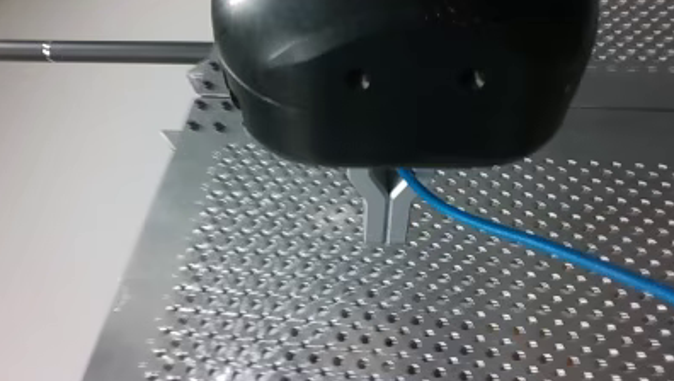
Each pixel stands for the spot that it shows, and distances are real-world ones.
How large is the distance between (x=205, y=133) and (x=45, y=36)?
349 millimetres

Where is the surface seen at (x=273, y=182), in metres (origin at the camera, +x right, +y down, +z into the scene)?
(-0.064, -0.008, 0.519)

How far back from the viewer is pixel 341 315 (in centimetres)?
43.5

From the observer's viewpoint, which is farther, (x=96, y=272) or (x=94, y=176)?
(x=94, y=176)

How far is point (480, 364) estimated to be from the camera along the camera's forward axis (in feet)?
1.318

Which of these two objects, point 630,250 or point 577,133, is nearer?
point 630,250

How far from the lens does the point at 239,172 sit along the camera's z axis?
531 millimetres

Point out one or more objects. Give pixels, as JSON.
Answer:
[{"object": "blue cable", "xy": [559, 255]}]

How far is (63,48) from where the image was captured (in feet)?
2.339

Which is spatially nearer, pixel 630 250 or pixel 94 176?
pixel 630 250

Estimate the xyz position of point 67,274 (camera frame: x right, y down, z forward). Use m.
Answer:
(-0.256, 0.080, 0.497)

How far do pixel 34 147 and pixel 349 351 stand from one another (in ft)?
1.444

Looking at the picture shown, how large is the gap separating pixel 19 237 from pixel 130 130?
160mm

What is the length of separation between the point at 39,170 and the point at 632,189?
606 millimetres

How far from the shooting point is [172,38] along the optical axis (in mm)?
700

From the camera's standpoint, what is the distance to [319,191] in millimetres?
506

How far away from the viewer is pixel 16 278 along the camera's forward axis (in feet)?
1.649

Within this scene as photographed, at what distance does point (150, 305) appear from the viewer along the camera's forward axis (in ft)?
1.516
